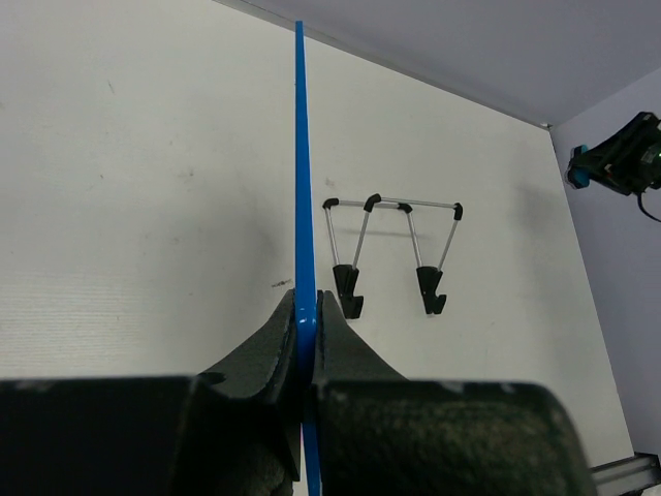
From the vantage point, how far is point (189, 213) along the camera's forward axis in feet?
1.536

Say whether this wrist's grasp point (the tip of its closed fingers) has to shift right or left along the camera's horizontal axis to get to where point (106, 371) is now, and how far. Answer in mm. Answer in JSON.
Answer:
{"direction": "left", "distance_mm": 205}

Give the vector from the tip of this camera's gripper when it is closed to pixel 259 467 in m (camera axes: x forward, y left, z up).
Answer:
(-0.090, 0.005, -0.015)

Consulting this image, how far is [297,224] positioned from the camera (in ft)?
0.443

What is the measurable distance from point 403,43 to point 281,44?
23.8 cm

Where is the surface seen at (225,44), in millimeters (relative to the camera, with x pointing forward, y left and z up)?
(565, 144, 291)

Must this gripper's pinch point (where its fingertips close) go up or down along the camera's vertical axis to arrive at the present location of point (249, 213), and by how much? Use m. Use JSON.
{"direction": "up", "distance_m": 0.066}

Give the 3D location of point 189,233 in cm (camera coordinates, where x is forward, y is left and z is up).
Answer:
(46.2, 15.8, 2.2)

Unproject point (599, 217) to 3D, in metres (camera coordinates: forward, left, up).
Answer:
(0.883, -0.596, 0.077)

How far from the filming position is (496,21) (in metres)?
0.686

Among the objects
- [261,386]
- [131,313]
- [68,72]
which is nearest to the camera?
[261,386]

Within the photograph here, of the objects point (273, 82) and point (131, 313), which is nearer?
point (131, 313)

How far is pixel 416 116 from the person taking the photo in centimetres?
72.5

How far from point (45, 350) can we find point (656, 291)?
99.4 cm

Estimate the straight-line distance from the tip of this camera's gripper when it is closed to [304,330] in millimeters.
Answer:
47

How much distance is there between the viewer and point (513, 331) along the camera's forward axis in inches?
27.02

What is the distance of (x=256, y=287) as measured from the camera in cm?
48.2

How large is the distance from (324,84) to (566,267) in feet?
1.983

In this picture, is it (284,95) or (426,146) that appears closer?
(284,95)

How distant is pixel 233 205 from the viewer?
0.499m

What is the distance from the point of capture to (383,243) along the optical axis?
0.599 m

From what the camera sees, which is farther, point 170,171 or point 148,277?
point 170,171

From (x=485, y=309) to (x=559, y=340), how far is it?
0.195 metres

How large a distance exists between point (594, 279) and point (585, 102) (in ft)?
1.313

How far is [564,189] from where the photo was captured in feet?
2.998

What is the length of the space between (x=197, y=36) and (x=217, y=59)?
1.55 inches

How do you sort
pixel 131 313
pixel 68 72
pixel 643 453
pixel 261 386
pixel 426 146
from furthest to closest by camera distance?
pixel 643 453
pixel 426 146
pixel 68 72
pixel 131 313
pixel 261 386
